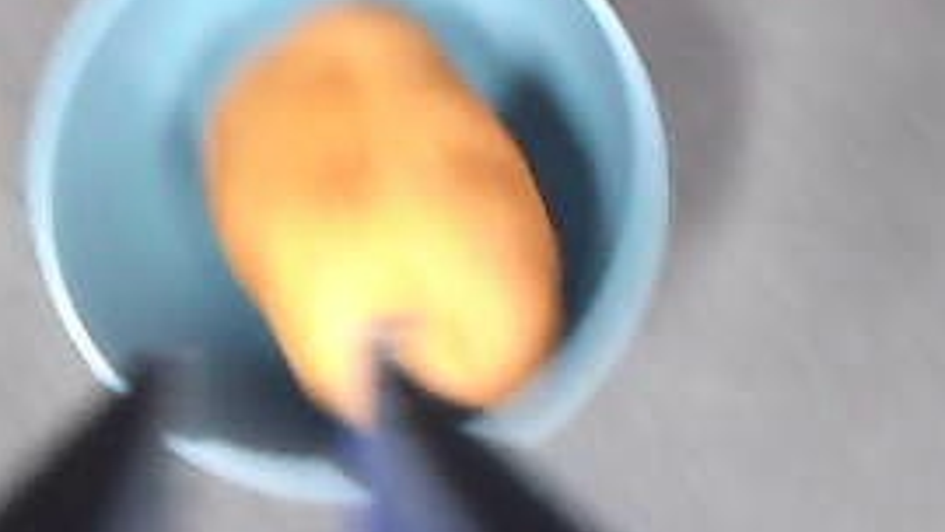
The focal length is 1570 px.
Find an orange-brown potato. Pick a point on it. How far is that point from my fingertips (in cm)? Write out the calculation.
Where the fingertips would meet: at (285, 383), depth ≈ 13.4 cm
Orange-brown potato: at (379, 215), depth ≈ 28.7 cm
Ahead = object depth - fingertip depth = 28.7 - 13.4 = 15.3 cm
Right of the fingertips ≈ 1.7 cm
Down from the fingertips ≈ -0.1 cm
Total distance = sqrt(ahead^2 + right^2 + down^2) = sqrt(15.3^2 + 1.7^2 + (-0.1)^2) = 15.4 cm
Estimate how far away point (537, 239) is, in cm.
29.3
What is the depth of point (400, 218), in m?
0.286
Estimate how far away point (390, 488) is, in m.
0.112
